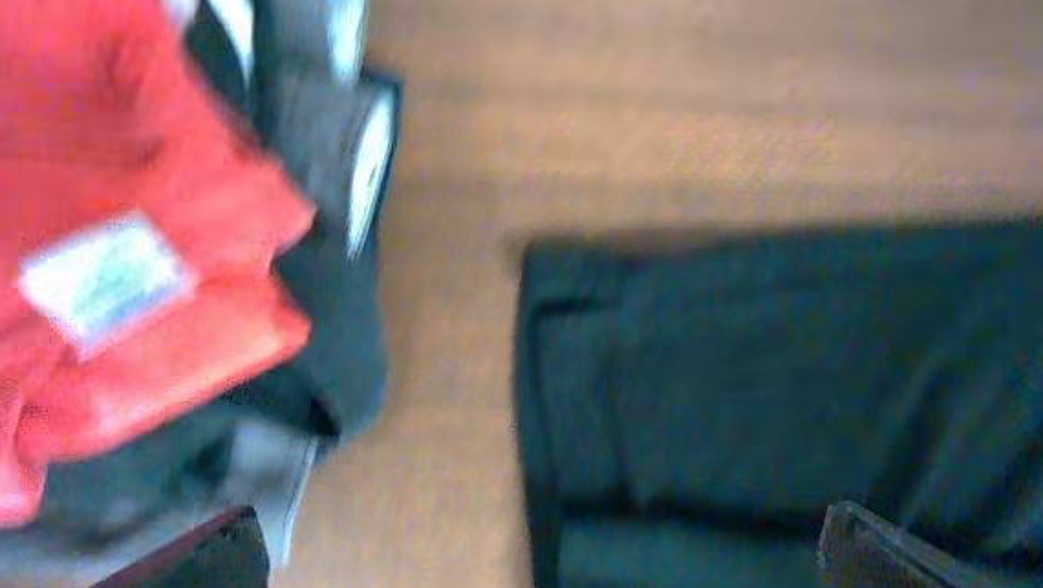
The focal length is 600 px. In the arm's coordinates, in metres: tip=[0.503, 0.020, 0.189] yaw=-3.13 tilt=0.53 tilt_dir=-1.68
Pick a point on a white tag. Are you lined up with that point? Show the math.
White tag: at (99, 279)
Spot straight below the gripper: (517, 423)
Offset right in the picture ≈ -0.125 m
Offset up in the picture ≈ 0.051 m
Picture right, in the arm's axes = (cos(yaw), sin(yaw)) = (cos(-3.13), sin(-3.13)) = (-1.000, -0.012)
Picture up, in the arm's axes = (-sin(yaw), cos(yaw)) = (0.012, -1.000)
Move = offset right × picture right + offset up × picture up = -0.125 × (-1.000, -0.012) + 0.051 × (0.012, -1.000) = (0.126, -0.049) m
New position = tip + move = (0.503, 0.020) + (0.126, -0.049) = (0.629, -0.029) m
Length of the move = √(0.126² + (-0.049)²) = 0.135 m
Lined up (within 0.02 m)? 0.135 ≥ 0.02, so no
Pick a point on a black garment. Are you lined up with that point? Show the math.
Black garment: at (767, 378)
Spot straight below the gripper: (517, 423)
Offset right in the picture ≈ 0.127 m
Offset up in the picture ≈ 0.024 m
Picture right, in the arm's axes = (cos(yaw), sin(yaw)) = (cos(-3.13), sin(-3.13)) = (-1.000, -0.012)
Picture up, in the arm's axes = (-sin(yaw), cos(yaw)) = (0.012, -1.000)
Move = offset right × picture right + offset up × picture up = 0.127 × (-1.000, -0.012) + 0.024 × (0.012, -1.000) = (-0.127, -0.026) m
New position = tip + move = (0.503, 0.020) + (-0.127, -0.026) = (0.376, -0.006) m
Length of the move = √((-0.127)² + (-0.026)²) = 0.130 m
Lined up (within 0.02 m)? 0.130 ≥ 0.02, so no
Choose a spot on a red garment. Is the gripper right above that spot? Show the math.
Red garment: at (99, 140)
Spot straight below the gripper: (517, 423)
Offset right in the picture ≈ -0.134 m
Offset up in the picture ≈ 0.097 m
Picture right, in the arm's axes = (cos(yaw), sin(yaw)) = (cos(-3.13), sin(-3.13)) = (-1.000, -0.012)
Picture up, in the arm's axes = (-sin(yaw), cos(yaw)) = (0.012, -1.000)
Move = offset right × picture right + offset up × picture up = -0.134 × (-1.000, -0.012) + 0.097 × (0.012, -1.000) = (0.135, -0.095) m
New position = tip + move = (0.503, 0.020) + (0.135, -0.095) = (0.638, -0.075) m
Length of the move = √(0.135² + (-0.095)²) = 0.165 m
Lined up (within 0.02 m)? 0.165 ≥ 0.02, so no
